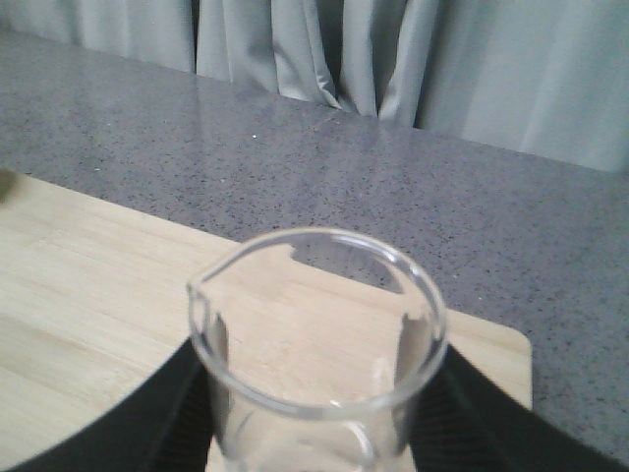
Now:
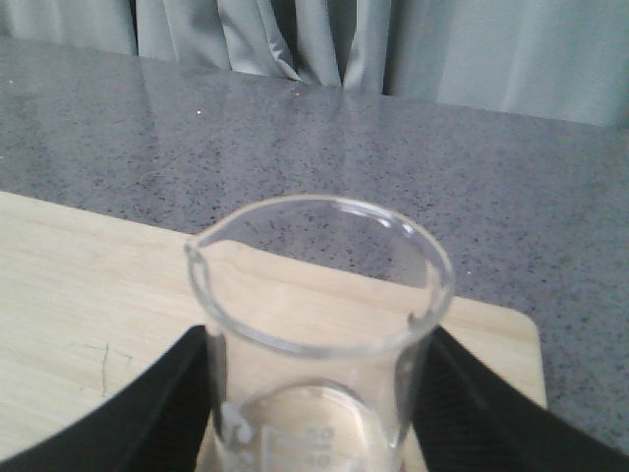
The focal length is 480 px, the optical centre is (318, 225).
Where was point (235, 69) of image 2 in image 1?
[282, 93]
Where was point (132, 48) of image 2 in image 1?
[191, 65]
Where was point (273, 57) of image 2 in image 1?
[318, 87]
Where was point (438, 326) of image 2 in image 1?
on the gripper
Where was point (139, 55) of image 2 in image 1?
[196, 73]
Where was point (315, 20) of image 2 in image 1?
[360, 58]
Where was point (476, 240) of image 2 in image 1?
[487, 271]
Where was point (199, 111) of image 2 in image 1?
[254, 134]
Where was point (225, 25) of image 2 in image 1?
[277, 53]
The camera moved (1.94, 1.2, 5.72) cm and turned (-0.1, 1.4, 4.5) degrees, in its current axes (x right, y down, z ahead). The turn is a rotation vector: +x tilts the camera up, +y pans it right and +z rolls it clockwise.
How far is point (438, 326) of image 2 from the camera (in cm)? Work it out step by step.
Same point in image 1: it moves with the camera, so can't triangulate
Depth by eye ≈ 11.2 cm
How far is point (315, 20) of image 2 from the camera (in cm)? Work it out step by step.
Same point in image 1: (360, 58)
Lens distortion: small
Corrected for the turn = (360, 58) rotated by (0.1, -1.4, -4.5) degrees = (335, 55)
Shift in y = 55 - 20 = 35 px
Pixels from centre = 55 - 225 = -170 px
Depth = (focal length × move down - pixels from centre × move ahead) / shift = (480 × 1.2 - (-170) × 5.72) / 35 = (576 - (-972.4)) / 35 = 1548.4 / 35 = 44.2 cm
